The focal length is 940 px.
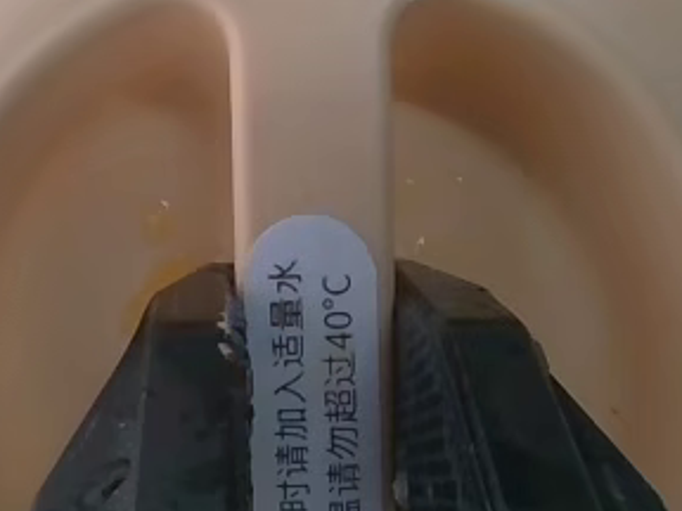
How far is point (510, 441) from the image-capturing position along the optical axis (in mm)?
70

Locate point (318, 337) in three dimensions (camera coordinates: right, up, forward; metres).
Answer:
(-0.002, -0.007, 0.088)

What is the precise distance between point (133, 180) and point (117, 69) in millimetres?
12

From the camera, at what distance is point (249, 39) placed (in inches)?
3.76

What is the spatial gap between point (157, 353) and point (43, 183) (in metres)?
0.034

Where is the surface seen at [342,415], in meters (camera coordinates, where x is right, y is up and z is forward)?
(0.000, -0.014, 0.086)

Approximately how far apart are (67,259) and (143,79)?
2.2 centimetres

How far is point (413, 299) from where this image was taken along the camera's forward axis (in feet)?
0.290

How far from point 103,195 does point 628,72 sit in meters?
0.058

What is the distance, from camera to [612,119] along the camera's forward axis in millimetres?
104

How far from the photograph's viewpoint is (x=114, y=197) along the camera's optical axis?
10.3 cm

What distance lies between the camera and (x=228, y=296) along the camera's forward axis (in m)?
0.090

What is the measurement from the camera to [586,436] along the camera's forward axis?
0.228ft

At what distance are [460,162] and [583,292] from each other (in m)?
0.020

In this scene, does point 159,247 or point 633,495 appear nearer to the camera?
point 633,495

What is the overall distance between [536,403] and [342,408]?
0.064 feet

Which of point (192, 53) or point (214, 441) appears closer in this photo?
point (214, 441)

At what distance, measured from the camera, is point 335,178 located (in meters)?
0.092

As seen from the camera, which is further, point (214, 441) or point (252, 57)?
point (252, 57)

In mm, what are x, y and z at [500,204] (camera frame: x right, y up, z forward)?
(18, 6, 114)

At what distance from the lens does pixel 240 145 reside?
94 millimetres
